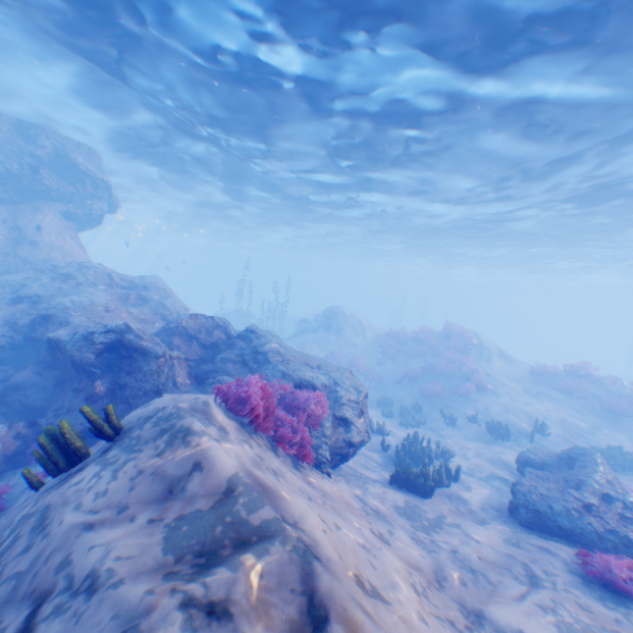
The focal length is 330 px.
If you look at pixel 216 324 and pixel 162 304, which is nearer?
pixel 216 324

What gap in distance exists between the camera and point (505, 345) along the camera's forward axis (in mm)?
73062

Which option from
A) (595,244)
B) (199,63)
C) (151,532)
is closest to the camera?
(151,532)

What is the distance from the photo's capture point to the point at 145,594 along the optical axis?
7.97 feet

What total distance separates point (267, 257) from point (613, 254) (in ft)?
184

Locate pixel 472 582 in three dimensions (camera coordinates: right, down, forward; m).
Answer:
(2.49, 4.24, 5.24)

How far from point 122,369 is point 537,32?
1393 centimetres

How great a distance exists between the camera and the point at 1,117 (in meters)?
16.4

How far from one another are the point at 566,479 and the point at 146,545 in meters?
10.7

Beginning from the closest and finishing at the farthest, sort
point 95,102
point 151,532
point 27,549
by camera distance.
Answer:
point 151,532 → point 27,549 → point 95,102

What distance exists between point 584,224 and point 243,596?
97.4 ft

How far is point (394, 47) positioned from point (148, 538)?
12368mm

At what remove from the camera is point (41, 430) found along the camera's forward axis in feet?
27.0

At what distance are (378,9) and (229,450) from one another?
35.2ft

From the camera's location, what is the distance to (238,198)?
1072 inches

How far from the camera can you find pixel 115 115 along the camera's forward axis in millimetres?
15532

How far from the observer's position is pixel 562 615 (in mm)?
4724

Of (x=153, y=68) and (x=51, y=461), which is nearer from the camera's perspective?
(x=51, y=461)

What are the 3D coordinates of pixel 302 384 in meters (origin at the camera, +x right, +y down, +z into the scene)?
(-0.40, 1.90, 9.08)

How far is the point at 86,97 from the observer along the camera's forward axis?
14.2 metres

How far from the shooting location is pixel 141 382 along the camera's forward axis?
839 centimetres

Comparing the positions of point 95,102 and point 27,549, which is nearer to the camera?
point 27,549

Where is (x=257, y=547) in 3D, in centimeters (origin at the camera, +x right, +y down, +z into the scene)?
(-54, 212, 300)
